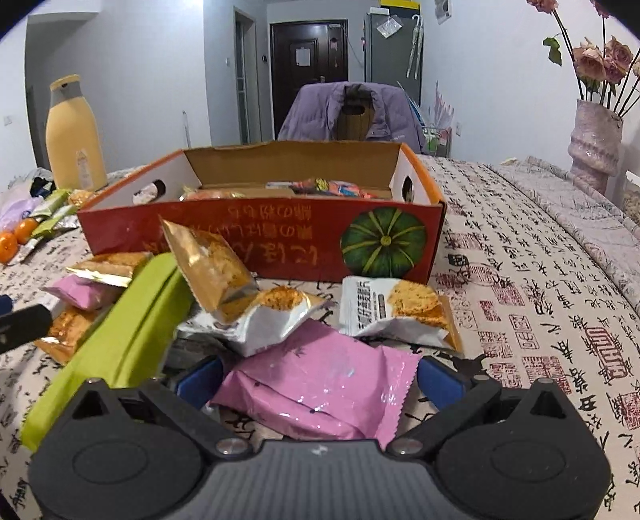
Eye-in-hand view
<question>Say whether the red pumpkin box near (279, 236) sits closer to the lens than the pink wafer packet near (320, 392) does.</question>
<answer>No.</answer>
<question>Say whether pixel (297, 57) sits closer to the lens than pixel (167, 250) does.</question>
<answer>No.</answer>
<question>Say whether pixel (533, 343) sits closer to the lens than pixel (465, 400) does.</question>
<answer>No.</answer>
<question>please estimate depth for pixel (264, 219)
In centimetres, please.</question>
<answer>Approximately 19.6 cm.</answer>
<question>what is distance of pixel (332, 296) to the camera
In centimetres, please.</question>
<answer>Approximately 21.6 cm.</answer>
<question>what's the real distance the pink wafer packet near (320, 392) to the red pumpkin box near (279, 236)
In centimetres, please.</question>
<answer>Approximately 12.1 cm.</answer>
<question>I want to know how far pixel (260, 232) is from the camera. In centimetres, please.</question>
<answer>Approximately 20.3 cm.</answer>
